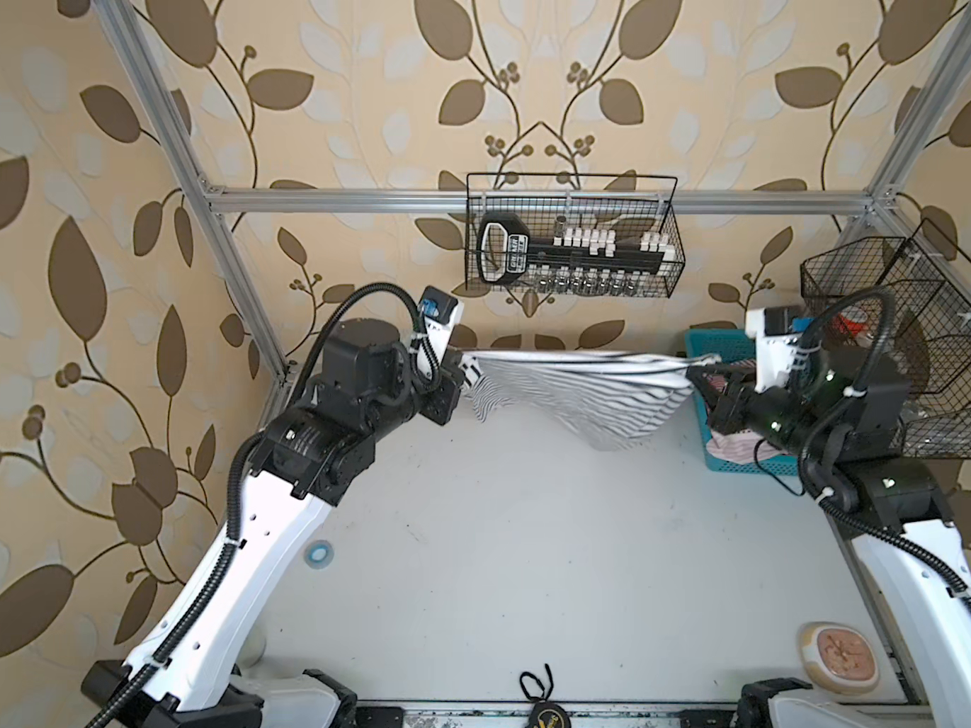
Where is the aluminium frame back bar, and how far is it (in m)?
(206, 202), 0.928 m
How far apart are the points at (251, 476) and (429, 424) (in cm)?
21.0
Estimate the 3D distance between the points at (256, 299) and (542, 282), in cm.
63.5
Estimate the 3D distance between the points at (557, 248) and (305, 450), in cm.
56.6
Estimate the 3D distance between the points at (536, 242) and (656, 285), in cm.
22.0
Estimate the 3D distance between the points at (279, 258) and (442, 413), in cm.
66.3
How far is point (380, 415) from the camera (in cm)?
50.3
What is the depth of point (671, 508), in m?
1.00
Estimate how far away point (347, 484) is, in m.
0.46
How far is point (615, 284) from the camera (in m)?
0.89
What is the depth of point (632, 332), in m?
1.18
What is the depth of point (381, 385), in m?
0.48
